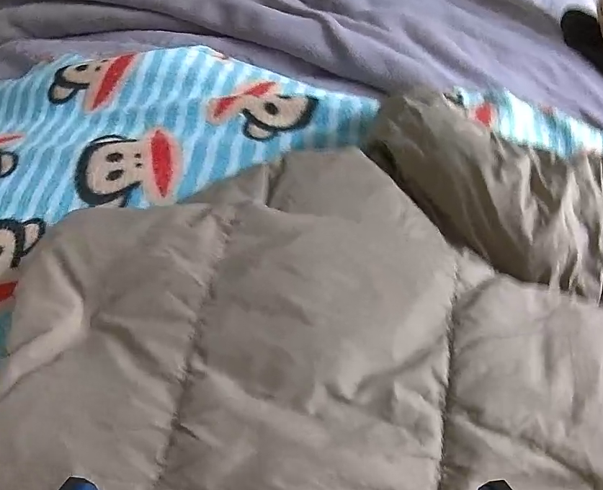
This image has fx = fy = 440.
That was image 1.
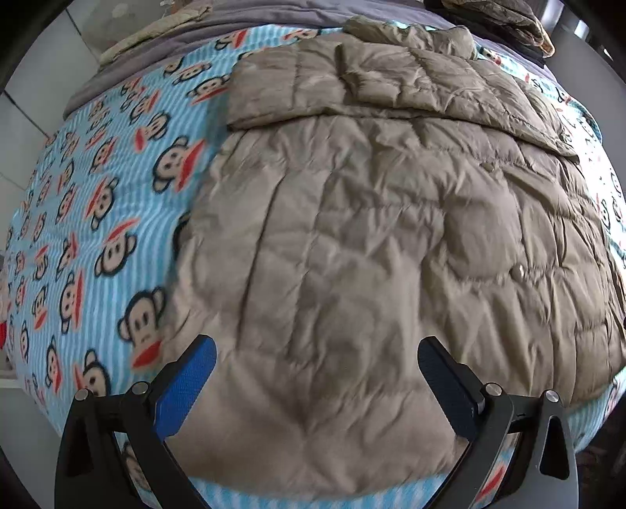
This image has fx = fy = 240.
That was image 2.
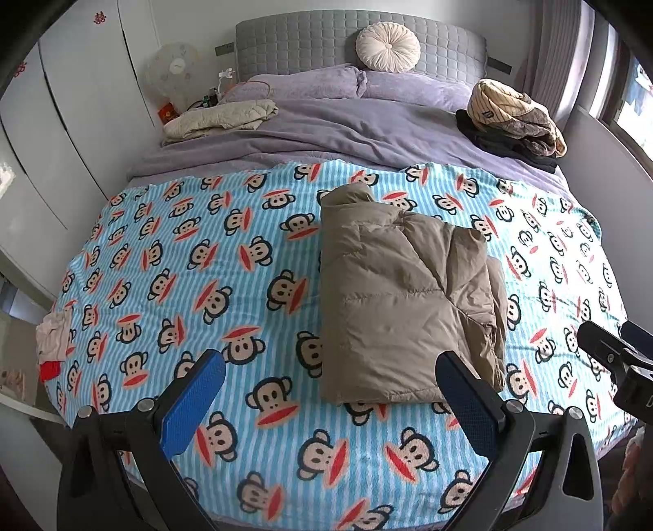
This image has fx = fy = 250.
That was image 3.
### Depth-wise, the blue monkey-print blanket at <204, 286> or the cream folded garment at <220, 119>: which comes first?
Closer: the blue monkey-print blanket

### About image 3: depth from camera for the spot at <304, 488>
The camera is 10.2 in from the spot at <304, 488>.

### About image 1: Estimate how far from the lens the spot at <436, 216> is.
It's roughly 8.8 in from the lens.

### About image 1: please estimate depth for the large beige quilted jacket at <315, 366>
Depth: 6.2 in.

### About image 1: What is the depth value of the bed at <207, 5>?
16.2 in or so.

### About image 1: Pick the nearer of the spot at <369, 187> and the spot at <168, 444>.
The spot at <168, 444> is nearer.

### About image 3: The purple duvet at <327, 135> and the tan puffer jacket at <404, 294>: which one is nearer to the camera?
Closer: the tan puffer jacket

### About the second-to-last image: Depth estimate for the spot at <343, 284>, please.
Its depth is about 6.1 in.

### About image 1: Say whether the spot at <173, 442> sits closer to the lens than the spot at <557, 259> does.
yes

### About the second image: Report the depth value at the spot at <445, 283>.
I'd estimate 5.9 in.

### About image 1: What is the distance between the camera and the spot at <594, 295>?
Around 8.3 in.

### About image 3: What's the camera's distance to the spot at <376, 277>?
13.4 in, roughly.

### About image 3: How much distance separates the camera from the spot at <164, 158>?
28.9 in from the camera.

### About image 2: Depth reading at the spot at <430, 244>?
It's about 6.3 in away.

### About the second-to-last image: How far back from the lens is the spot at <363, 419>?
Maybe 4.9 in.

